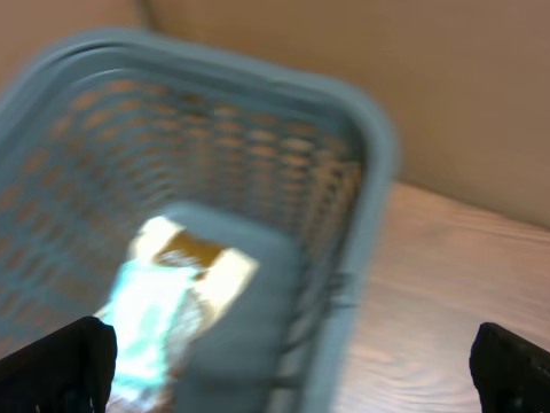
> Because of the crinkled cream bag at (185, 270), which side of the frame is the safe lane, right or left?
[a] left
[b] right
b
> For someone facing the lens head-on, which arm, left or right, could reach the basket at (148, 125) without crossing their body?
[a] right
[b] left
a
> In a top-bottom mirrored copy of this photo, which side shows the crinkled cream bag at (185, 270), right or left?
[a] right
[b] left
b
